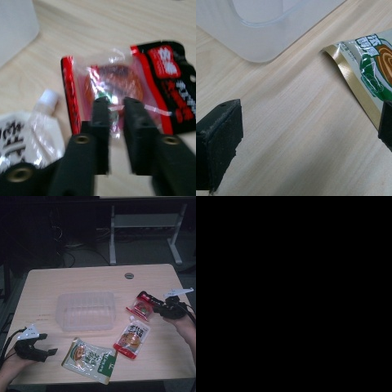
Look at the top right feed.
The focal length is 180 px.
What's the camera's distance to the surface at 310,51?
Estimated at 18.4 centimetres.

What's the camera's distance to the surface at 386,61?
Estimated at 15.8 centimetres.

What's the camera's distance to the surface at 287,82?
Estimated at 16.2 centimetres.

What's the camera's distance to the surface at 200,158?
Estimated at 6.3 centimetres.

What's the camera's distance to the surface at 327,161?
Estimated at 13.0 centimetres.

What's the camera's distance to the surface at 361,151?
Estimated at 13.5 centimetres.

